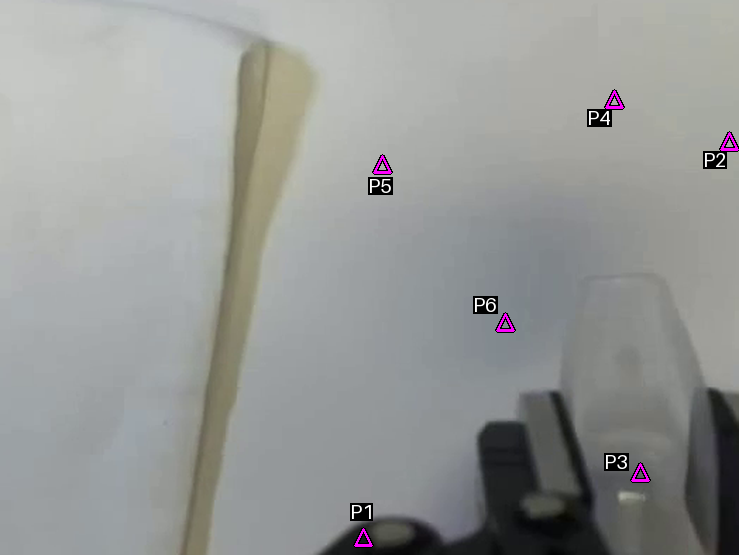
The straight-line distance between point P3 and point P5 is 9.2 in.
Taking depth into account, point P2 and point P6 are 4.0 in apart.
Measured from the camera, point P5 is 14.7 in away.
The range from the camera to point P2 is 14.3 in.
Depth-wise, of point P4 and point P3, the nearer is point P3.
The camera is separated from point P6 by 14.6 in.
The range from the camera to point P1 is 4.7 in.
